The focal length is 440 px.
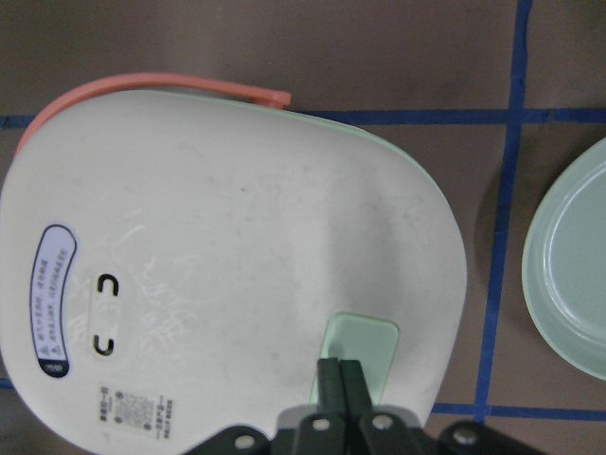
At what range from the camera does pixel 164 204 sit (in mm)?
151

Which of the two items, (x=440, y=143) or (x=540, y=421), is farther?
(x=540, y=421)

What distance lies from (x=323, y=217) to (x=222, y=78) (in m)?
0.210

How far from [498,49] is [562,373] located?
0.256 metres

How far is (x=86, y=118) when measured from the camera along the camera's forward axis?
15.3 centimetres

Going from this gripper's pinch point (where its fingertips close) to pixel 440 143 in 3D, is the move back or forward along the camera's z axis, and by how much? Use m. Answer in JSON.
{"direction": "forward", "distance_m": 0.154}

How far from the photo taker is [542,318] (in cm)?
31.7

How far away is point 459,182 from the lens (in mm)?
319

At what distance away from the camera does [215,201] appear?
149mm

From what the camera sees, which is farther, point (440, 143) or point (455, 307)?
point (440, 143)

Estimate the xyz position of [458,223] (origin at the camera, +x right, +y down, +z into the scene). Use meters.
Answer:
(0.112, -0.001, 0.327)

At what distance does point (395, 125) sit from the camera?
12.35 inches

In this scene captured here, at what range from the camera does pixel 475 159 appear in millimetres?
314

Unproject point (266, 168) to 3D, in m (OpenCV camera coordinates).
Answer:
(-0.014, -0.019, 0.147)

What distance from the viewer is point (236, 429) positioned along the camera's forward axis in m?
0.108

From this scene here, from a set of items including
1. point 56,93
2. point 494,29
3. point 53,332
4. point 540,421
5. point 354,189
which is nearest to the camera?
point 354,189

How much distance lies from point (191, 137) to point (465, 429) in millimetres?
119

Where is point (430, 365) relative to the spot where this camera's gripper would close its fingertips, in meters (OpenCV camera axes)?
(0.034, -0.008, 0.002)

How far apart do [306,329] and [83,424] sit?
103mm

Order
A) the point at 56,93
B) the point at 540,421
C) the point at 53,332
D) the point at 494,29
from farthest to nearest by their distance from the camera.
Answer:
the point at 540,421
the point at 56,93
the point at 494,29
the point at 53,332

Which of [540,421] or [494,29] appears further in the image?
[540,421]

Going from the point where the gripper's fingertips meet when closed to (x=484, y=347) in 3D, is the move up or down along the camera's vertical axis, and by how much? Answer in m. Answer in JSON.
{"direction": "down", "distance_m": 0.039}

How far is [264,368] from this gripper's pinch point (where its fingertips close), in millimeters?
28

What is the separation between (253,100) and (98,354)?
0.118 m

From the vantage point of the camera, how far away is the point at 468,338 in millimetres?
351

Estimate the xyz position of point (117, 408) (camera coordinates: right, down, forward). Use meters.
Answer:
(-0.076, 0.073, 0.173)

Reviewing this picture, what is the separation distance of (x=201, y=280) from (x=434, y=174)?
217mm
